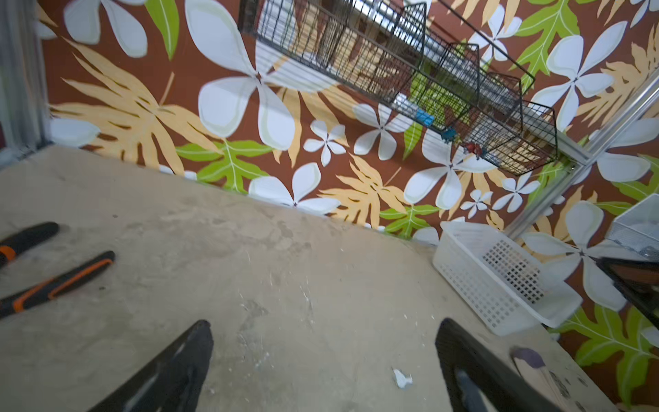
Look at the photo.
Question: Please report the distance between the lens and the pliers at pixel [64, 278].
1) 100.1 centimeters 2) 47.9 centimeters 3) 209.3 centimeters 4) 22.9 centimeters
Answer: 4)

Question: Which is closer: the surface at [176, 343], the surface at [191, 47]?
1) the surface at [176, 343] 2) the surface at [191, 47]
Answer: 1)

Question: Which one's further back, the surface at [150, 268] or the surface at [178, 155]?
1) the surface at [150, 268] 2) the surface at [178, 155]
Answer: 2)

